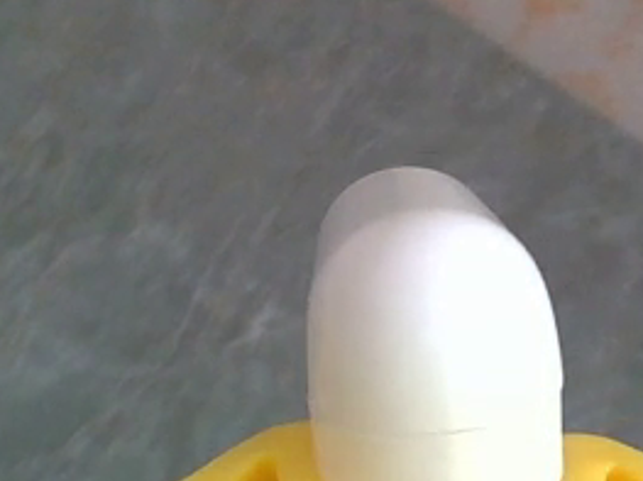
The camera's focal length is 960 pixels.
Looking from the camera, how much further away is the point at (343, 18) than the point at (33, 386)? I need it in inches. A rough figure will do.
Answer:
10 in
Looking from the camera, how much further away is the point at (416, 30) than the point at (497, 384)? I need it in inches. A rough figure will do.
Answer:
24 in
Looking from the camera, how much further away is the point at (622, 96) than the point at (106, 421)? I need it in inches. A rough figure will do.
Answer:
13 in
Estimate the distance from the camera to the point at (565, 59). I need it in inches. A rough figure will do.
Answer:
29 in
